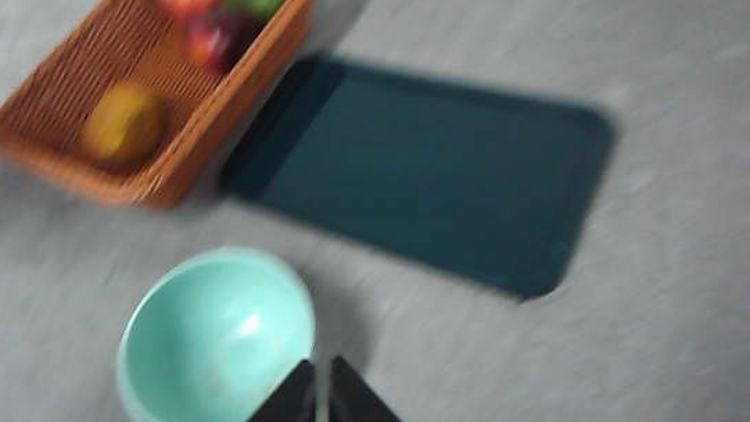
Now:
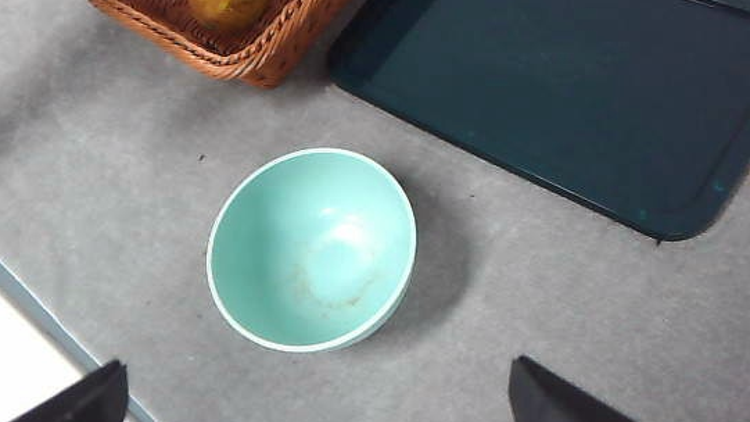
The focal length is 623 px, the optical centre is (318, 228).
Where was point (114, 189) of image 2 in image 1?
[22, 320]
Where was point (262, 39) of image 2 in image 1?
[155, 168]
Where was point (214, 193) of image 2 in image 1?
[123, 310]
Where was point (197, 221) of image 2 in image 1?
[108, 339]
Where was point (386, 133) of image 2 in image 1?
[280, 236]
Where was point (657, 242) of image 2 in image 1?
[522, 300]
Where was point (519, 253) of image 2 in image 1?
[408, 326]
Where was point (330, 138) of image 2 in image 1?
[229, 245]
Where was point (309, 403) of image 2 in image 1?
out of view
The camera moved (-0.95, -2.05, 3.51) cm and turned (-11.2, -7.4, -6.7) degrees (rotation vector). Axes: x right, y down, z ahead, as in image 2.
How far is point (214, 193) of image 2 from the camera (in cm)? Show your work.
In image 1: (123, 310)
Lens distortion: small
Without the rotation = (123, 310) rotated by (11.2, 7.4, 6.7) degrees = (208, 169)
Disparity in y = 169 − 193 = -24 px
Pixels from centre = 169 − 228 = -59 px
Depth = (focal length × move down − pixels from centre × move ahead) / disparity = (623 × (-2.05) − (-59) × 3.51) / (-24) = (-1277.15 − (-207.09)) / (-24) = -1070.06 / (-24) = 44.6 cm
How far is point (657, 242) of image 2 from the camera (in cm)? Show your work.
In image 1: (522, 300)
Lens distortion: small
Without the rotation = (522, 300) rotated by (11.2, 7.4, 6.7) degrees = (610, 208)
Disparity in x = 610 − 657 = -47 px
Pixels from centre = 610 − 318 = 292 px
Depth = (focal length × move right − pixels from centre × move ahead) / disparity = (623 × (-0.95) − 292 × 3.51) / (-47) = (-591.85 − 1024.92) / (-47) = -1616.77 / (-47) = 34.4 cm
